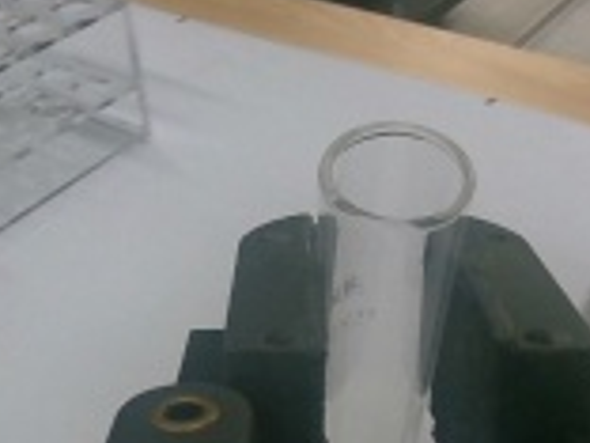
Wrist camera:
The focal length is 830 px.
From where this photo was taken, how far away is the spot at pixel (353, 433)? [centimetres] Digits only. Answer: 9.7
What depth would a depth sensor at the camera report for the spot at pixel (444, 248)? [centimetres] Digits only. Answer: 8.5
Estimate the real-world distance between the spot at pixel (300, 32) and the spot at pixel (444, 248). [centimetres] Digits only. Answer: 46.9
How far does the spot at pixel (300, 32) lie from the point of view of this shot? [centimetres] Digits only. Answer: 53.8
What depth does the camera see the spot at pixel (330, 81) at? [centimetres] Digits only. Answer: 44.2
What's the distance to the spot at pixel (54, 429) from the camera position? [centimetres] Digits only. Answer: 26.4
Where along the depth axis is the spot at pixel (550, 418), counting from the camera? [centimetres] Digits only. Answer: 7.7
What's the distance to the spot at pixel (444, 160) from the camera position? [centimetres] Digits only. Answer: 8.9
